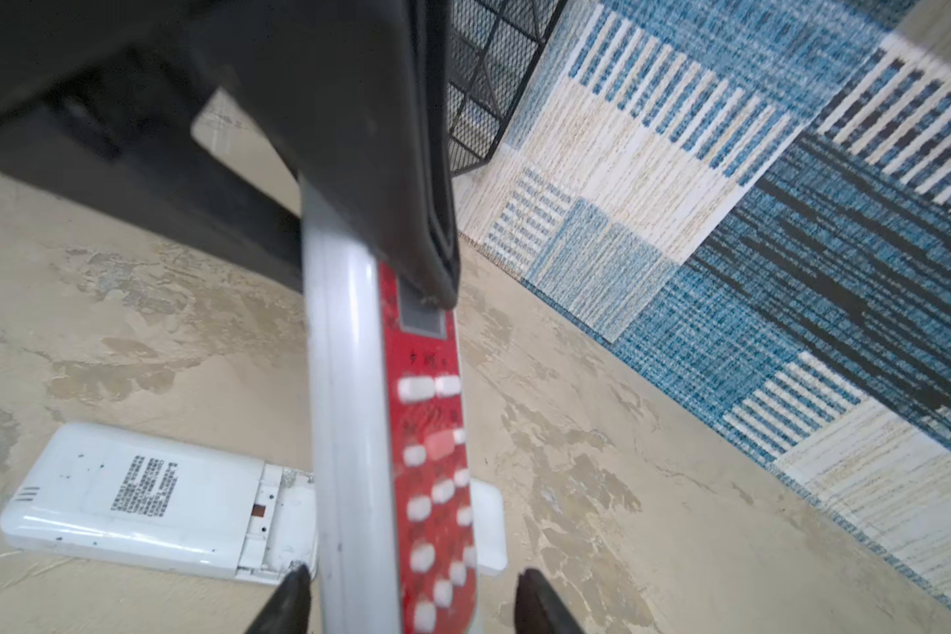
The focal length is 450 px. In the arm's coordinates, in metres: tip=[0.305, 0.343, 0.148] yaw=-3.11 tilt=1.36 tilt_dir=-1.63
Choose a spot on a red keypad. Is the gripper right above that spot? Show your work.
Red keypad: pixel (429, 492)
Where the gripper would land: (409, 602)
Error right in the picture: about -0.004 m
Error up in the picture: about 0.011 m
Picture right, in the arm's axes = (cos(yaw), sin(yaw)) = (cos(-3.11), sin(-3.11)) = (-1.000, -0.032)
Picture up, in the arm's axes = (-sin(yaw), cos(yaw)) = (0.032, -1.000)
Move = error right * picture right + error up * picture up = -0.004 * (-1.000, -0.032) + 0.011 * (0.032, -1.000) = (0.004, -0.011) m
Goal = tip + move = (0.305, 0.343) + (0.004, -0.011) = (0.309, 0.332) m
Distance to move = sqrt(0.004^2 + (-0.011)^2) = 0.012 m
Lined up (within 0.02 m)? 0.012 < 0.02, so yes
